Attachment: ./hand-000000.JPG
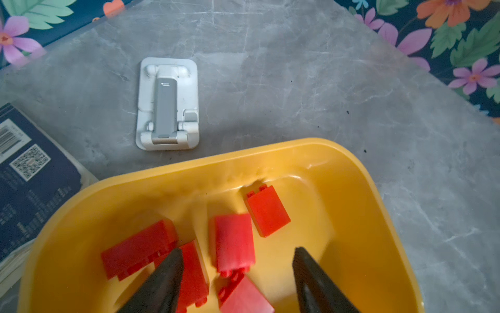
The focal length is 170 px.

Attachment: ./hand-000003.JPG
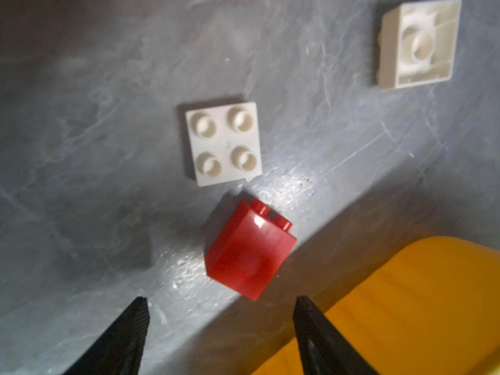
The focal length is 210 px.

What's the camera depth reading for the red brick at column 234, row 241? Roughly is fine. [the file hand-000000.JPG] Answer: The camera sees the red brick at column 234, row 241 at a depth of 15 cm.
